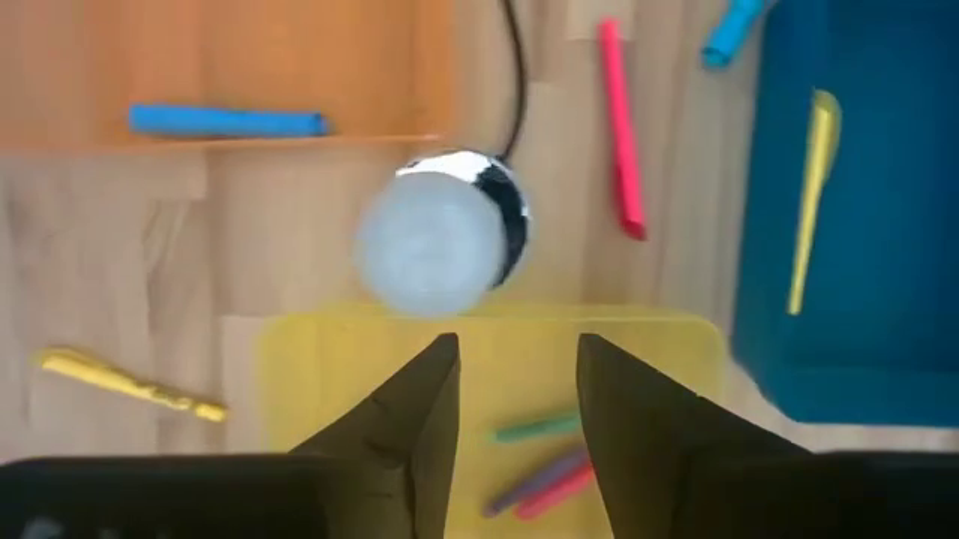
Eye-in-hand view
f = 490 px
Which half, top or bottom, does the yellow marker seen at <62, 360> occupy after the frame is given a three-quarter turn clockwise? Bottom
With x increasing rightward in the image, would sorting the list [the red marker seen at <618, 92>, the yellow marker seen at <62, 360>] by descending x leave it unchanged? Yes
